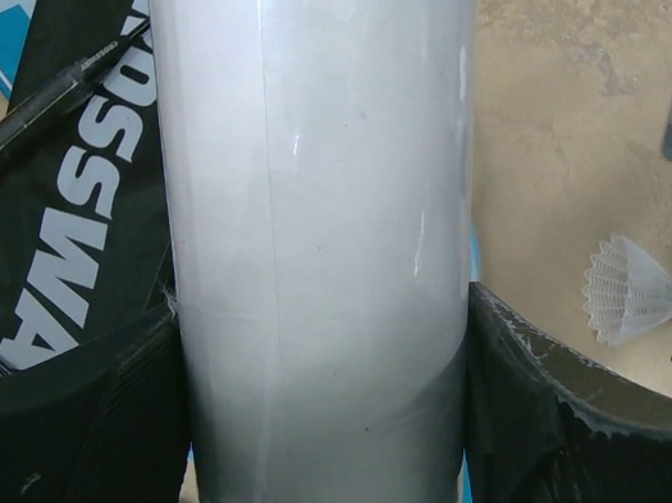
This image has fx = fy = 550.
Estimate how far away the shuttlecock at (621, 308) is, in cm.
39.8
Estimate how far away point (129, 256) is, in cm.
35.9
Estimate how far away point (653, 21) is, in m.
0.476
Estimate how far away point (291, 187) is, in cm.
8.8
